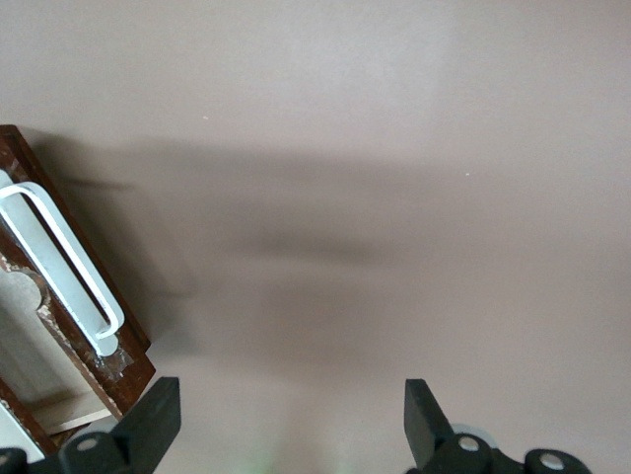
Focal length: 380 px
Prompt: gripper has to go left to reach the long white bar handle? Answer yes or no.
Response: Yes.

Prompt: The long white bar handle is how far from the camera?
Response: 39.1 cm.

